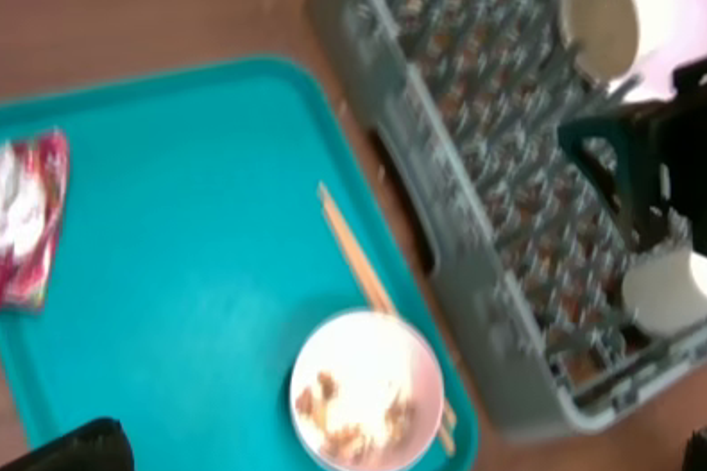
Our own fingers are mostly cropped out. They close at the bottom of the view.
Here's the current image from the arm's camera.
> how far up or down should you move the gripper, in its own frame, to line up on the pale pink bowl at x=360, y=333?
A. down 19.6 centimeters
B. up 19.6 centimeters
A
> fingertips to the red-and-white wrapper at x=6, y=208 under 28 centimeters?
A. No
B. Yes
A
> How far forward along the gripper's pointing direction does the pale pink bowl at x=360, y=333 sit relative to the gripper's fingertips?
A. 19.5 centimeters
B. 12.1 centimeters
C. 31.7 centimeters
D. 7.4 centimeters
C
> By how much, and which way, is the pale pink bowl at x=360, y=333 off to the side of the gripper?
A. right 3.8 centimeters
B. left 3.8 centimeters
B
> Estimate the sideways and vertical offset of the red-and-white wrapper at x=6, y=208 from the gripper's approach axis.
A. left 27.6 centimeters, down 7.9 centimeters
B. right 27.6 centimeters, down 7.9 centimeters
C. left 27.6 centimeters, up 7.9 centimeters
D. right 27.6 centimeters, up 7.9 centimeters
A
